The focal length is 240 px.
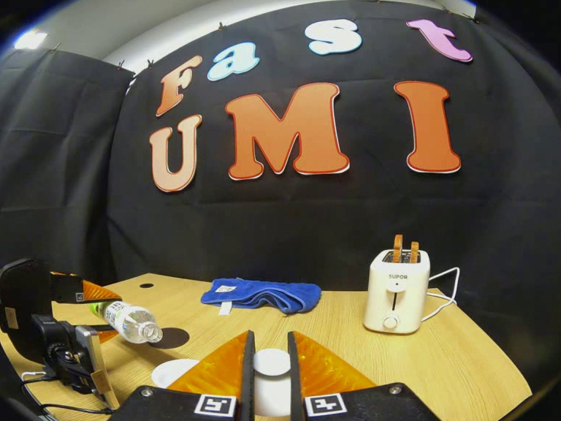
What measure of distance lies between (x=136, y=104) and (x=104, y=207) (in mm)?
674

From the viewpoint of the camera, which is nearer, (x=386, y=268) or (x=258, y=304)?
(x=386, y=268)

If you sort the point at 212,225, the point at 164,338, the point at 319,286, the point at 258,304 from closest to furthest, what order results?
the point at 164,338 < the point at 258,304 < the point at 319,286 < the point at 212,225

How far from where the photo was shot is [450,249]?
47.5 cm

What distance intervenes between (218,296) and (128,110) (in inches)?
49.64

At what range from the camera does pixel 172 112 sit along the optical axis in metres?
0.84

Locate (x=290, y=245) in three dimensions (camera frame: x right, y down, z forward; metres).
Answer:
(0.029, 0.113, 0.652)

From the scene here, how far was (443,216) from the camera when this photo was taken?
0.48 meters

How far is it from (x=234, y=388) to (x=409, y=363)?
1.098 ft

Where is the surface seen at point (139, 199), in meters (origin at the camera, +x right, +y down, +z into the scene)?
(-0.616, -0.066, 0.887)

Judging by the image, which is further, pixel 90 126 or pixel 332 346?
pixel 90 126

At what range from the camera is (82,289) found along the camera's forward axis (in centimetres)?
24.2

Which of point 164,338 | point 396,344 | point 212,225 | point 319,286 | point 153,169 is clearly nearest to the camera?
point 396,344

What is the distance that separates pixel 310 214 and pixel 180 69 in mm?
1039

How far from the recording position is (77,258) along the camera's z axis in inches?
30.48

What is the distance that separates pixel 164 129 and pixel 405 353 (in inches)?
44.36

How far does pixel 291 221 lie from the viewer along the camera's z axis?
2.116ft

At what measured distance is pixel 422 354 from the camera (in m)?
0.26

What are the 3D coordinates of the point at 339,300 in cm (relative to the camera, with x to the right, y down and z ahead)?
(16.1, 26.8, 56.9)

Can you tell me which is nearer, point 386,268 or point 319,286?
point 386,268

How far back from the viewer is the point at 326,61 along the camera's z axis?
580 mm

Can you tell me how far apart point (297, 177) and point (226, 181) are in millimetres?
231

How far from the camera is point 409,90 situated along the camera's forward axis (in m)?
0.47
